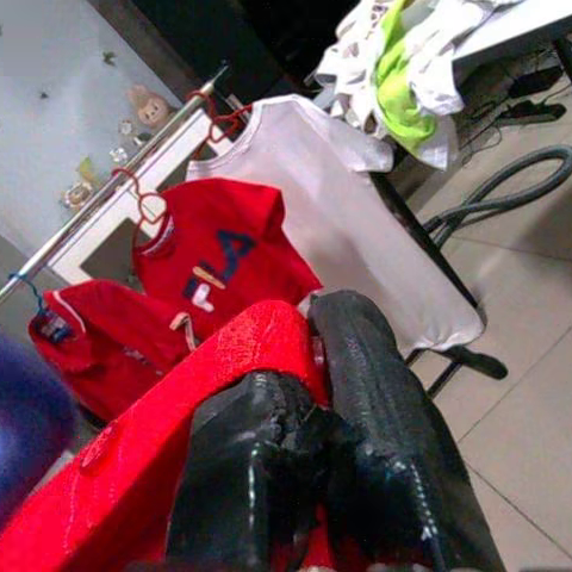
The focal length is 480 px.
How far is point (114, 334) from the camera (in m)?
0.94
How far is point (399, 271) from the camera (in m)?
1.08
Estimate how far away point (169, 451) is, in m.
0.07
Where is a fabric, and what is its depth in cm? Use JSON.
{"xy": [296, 149], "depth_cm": 97.6}
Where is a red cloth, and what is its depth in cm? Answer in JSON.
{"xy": [221, 232], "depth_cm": 96.8}
